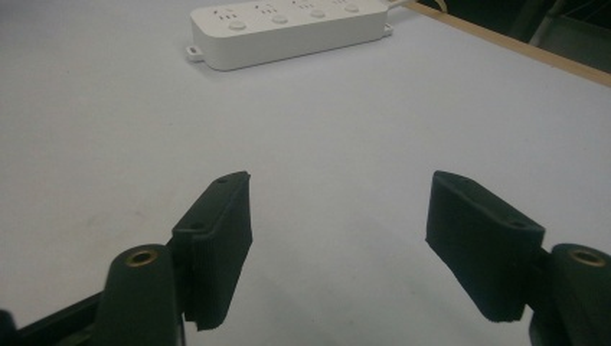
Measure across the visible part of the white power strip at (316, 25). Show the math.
Actual size ≈ 20.1 cm
Opposite edges: (194, 41), (386, 17)
Apparent size = √((386 - 194)² + (41 - 17)²) = 193 px
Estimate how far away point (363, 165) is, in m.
0.216
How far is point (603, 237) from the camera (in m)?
0.191
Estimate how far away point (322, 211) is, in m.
0.186
